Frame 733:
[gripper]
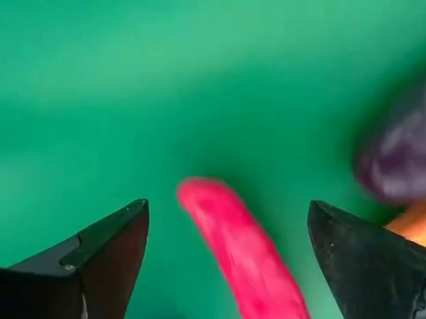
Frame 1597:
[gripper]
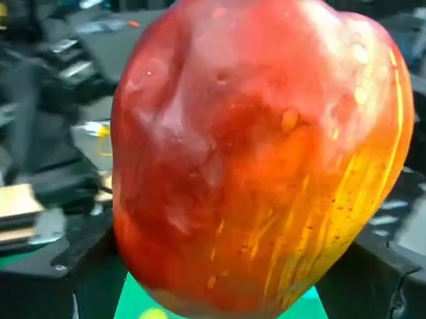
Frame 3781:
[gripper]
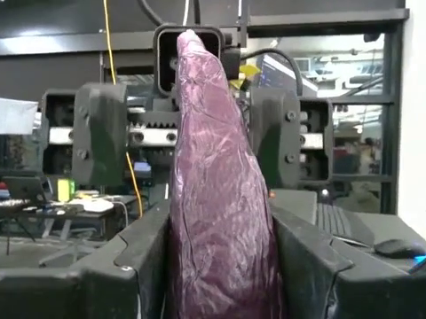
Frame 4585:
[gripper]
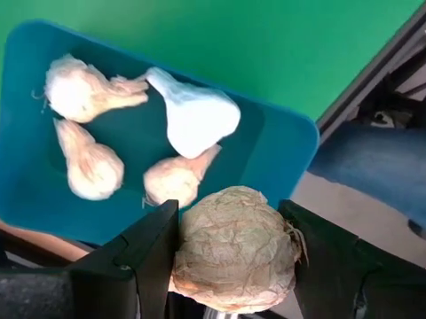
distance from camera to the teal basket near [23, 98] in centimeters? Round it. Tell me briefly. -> 18 cm, roughly.
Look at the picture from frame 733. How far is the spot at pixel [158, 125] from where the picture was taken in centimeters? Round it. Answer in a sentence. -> I'd say 17 cm.
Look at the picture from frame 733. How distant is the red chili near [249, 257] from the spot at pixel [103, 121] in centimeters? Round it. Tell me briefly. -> Estimated: 12 cm.
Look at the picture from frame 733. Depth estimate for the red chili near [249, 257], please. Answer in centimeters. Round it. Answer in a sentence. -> I'd estimate 15 cm.
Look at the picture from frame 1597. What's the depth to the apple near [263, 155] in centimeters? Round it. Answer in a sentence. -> Its depth is about 6 cm.
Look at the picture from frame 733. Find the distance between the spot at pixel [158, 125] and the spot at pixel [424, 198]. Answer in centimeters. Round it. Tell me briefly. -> 14 cm
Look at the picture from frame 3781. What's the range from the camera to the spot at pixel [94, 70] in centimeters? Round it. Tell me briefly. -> Estimated at 293 cm.
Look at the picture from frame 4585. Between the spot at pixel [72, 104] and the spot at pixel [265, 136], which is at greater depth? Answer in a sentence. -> The spot at pixel [265, 136] is farther.
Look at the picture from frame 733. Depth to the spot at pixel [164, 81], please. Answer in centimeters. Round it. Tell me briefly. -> 16 cm from the camera.
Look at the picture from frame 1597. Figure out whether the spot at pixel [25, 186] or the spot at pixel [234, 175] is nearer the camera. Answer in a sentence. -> Pretty sure it's the spot at pixel [234, 175].
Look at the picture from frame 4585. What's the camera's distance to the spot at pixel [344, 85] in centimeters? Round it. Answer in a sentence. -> I'd estimate 26 cm.
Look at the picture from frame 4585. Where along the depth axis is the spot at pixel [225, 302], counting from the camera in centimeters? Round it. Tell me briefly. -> Maybe 9 cm.
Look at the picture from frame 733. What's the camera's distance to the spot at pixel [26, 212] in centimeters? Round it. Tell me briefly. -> Depth: 19 cm.
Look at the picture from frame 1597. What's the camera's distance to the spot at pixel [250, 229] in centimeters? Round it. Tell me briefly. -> About 7 cm.
